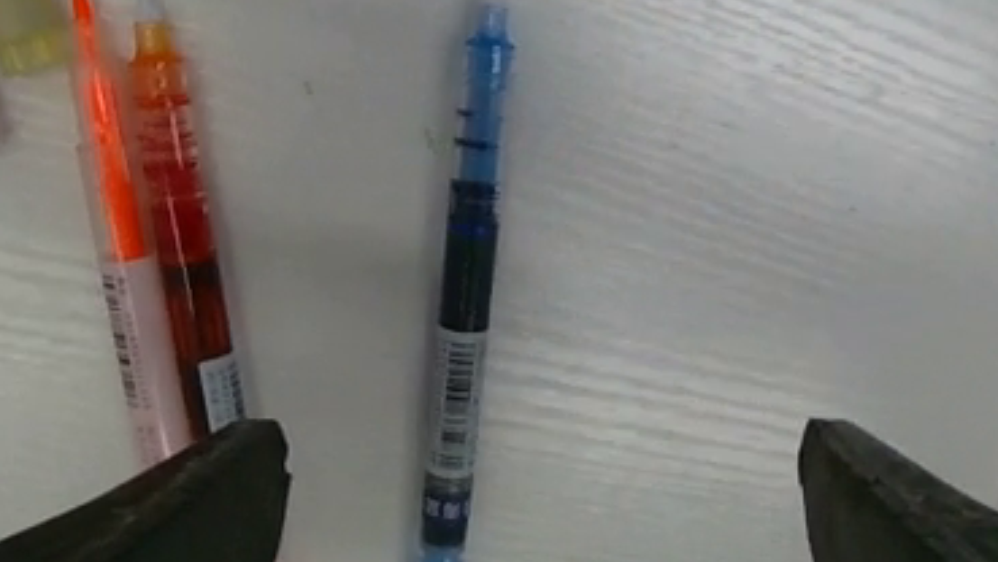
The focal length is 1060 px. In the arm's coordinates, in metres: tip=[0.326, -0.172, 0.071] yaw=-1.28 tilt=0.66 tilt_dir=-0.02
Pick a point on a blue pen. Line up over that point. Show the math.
Blue pen: pixel (471, 241)
Where the gripper would land: (487, 342)
Gap right in the image ≈ -0.003 m
Gap up in the image ≈ 0.020 m
Image right, in the arm's axes = (cos(yaw), sin(yaw)) = (cos(-1.28), sin(-1.28)) = (0.287, -0.958)
Image up, in the arm's axes = (-sin(yaw), cos(yaw)) = (0.958, 0.287)
Move = gap right × image right + gap up × image up = -0.003 × (0.287, -0.958) + 0.020 × (0.958, 0.287) = (0.018, 0.009) m
Target = tip + move = (0.326, -0.172) + (0.018, 0.009) = (0.344, -0.163) m
Distance to move = √(0.018² + 0.009²) = 0.02012 m
Already lined up (within 0.02 m)? 0.02012 ≥ 0.02, so no
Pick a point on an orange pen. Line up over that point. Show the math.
Orange pen: pixel (133, 295)
Where the gripper would land: (487, 342)
Gap right in the image ≈ -0.061 m
Gap up in the image ≈ 0.013 m
Image right, in the arm's axes = (cos(yaw), sin(yaw)) = (cos(-1.28), sin(-1.28)) = (0.287, -0.958)
Image up, in the arm's axes = (-sin(yaw), cos(yaw)) = (0.958, 0.287)
Move = gap right × image right + gap up × image up = -0.061 × (0.287, -0.958) + 0.013 × (0.958, 0.287) = (-0.005, 0.062) m
Target = tip + move = (0.326, -0.172) + (-0.005, 0.062) = (0.321, -0.110) m
Distance to move = √((-0.005)² + 0.062²) = 0.062 m
Already lined up (within 0.02 m)? 0.062 ≥ 0.02, so no
